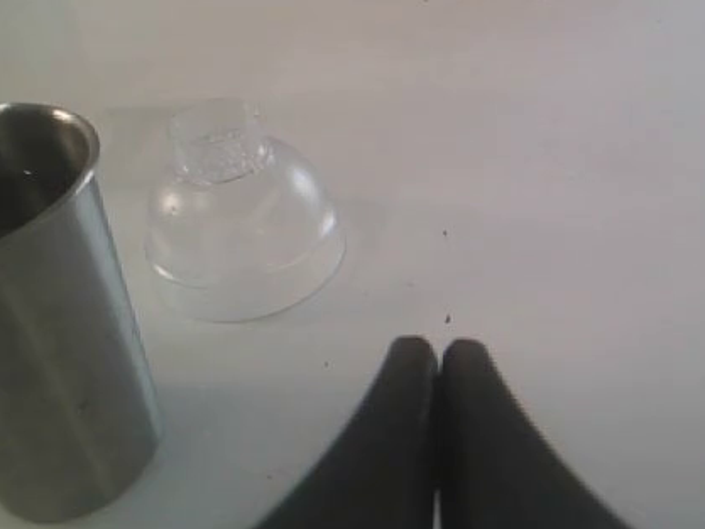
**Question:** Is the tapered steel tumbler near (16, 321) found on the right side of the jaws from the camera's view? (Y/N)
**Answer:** N

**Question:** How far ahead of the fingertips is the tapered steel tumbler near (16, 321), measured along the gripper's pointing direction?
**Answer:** Looks like 4.2 in.

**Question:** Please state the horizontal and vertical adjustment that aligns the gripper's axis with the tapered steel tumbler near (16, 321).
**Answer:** You'd move 4.5 in left and 1.6 in down.

